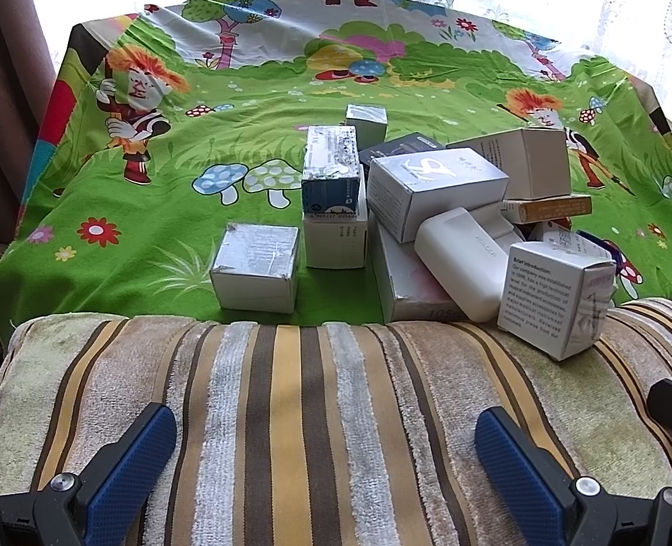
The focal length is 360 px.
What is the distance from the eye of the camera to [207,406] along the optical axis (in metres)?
0.108

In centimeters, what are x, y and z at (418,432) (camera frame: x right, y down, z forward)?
(2.6, 4.9, 10.2)

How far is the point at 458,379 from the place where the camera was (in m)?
0.121

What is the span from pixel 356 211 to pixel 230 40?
468mm

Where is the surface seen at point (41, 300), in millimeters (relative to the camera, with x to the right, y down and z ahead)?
(-202, 14, 185)

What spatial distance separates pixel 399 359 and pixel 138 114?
40.8cm

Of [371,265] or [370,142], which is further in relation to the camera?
[370,142]

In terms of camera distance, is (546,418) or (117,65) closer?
(546,418)

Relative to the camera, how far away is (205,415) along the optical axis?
10.5cm

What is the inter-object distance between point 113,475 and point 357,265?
0.193 meters

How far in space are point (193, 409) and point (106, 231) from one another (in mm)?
192

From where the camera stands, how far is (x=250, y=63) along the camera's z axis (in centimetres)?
47.6

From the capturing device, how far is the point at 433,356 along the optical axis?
132mm

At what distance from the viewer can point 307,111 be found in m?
0.404

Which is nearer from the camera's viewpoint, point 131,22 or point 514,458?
point 514,458

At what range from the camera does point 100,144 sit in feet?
1.019

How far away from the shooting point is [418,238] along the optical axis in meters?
0.191
